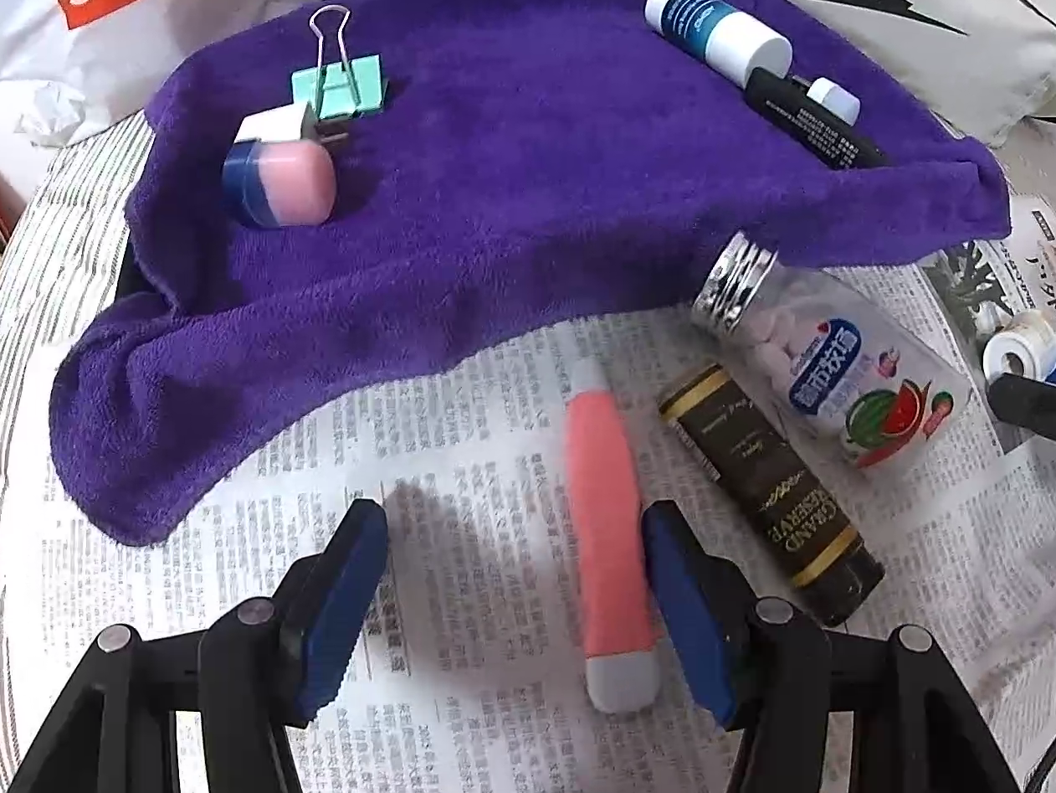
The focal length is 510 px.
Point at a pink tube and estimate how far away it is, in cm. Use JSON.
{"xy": [610, 534], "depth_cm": 11.3}
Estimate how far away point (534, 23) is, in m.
0.231
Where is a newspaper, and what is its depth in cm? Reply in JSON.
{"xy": [438, 635], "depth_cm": 11.2}
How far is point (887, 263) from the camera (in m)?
0.157
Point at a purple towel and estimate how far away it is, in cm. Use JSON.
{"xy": [522, 192], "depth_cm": 16.9}
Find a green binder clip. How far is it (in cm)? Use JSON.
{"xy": [339, 82], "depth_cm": 18.8}
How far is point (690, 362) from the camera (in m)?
0.144
